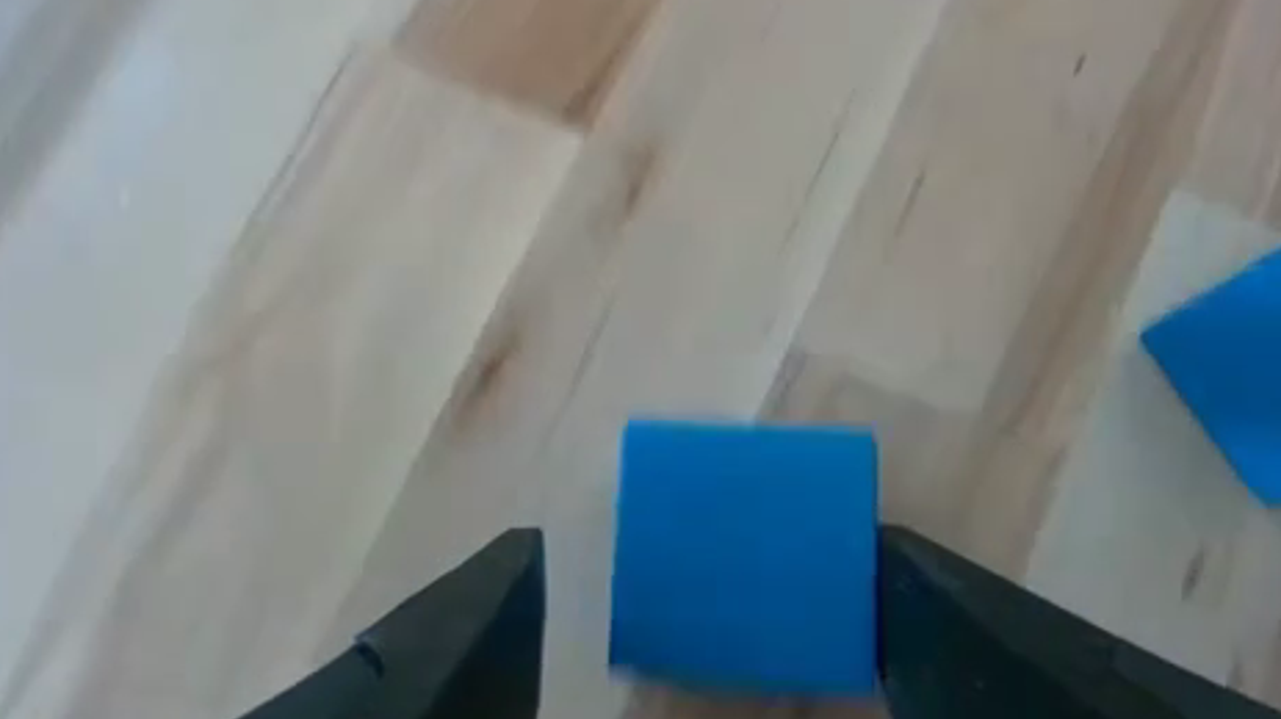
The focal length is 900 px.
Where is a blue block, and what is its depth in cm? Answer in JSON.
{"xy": [742, 587], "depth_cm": 10.2}
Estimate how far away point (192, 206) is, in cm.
14.7
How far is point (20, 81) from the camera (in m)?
0.153
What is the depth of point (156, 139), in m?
0.150
